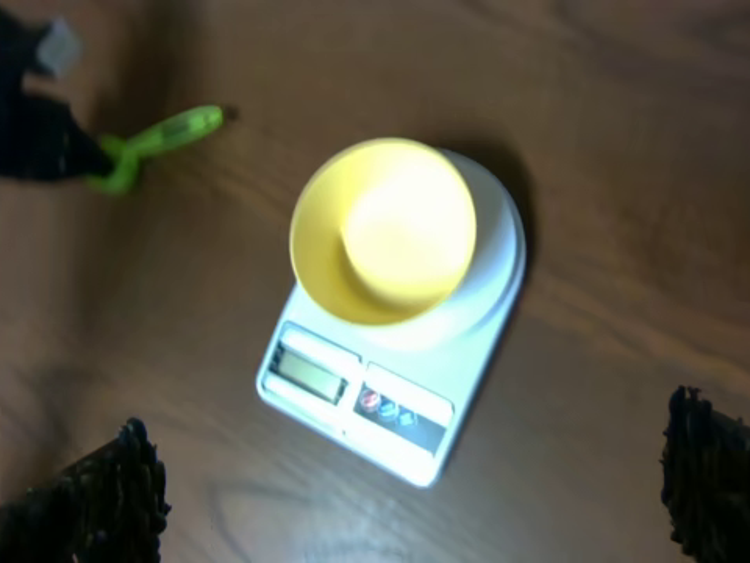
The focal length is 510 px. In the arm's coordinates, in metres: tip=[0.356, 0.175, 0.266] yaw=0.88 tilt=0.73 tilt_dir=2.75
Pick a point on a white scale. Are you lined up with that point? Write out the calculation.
White scale: at (375, 383)
Going straight down, the gripper lands at: (498, 430)
Offset right in the image ~ -0.082 m
Offset up in the image ~ 0.032 m
Image right, in the arm's axes = (cos(yaw), sin(yaw)) = (cos(0.88), sin(0.88)) = (0.637, 0.771)
Image up, in the arm's axes = (-sin(yaw), cos(yaw)) = (-0.771, 0.637)
Move = offset right * image right + offset up * image up = -0.082 * (0.637, 0.771) + 0.032 * (-0.771, 0.637) = (-0.077, -0.043) m
Target = tip + move = (0.356, 0.175) + (-0.077, -0.043) = (0.279, 0.132) m
Length of the move = sqrt((-0.077)**2 + (-0.043)**2) = 0.088 m
Lined up (within 0.02 m)? 0.088 >= 0.02, so no
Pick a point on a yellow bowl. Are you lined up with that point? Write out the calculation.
Yellow bowl: at (382, 224)
Going straight down, the gripper lands at: (498, 430)
Offset right in the image ~ -0.071 m
Offset up in the image ~ 0.139 m
Image right, in the arm's axes = (cos(yaw), sin(yaw)) = (cos(0.88), sin(0.88)) = (0.637, 0.771)
Image up, in the arm's axes = (-sin(yaw), cos(yaw)) = (-0.771, 0.637)
Move = offset right * image right + offset up * image up = -0.071 * (0.637, 0.771) + 0.139 * (-0.771, 0.637) = (-0.152, 0.034) m
Target = tip + move = (0.356, 0.175) + (-0.152, 0.034) = (0.204, 0.209) m
Length of the move = sqrt((-0.152)**2 + 0.034**2) = 0.156 m
Lined up (within 0.02 m)? 0.156 >= 0.02, so no
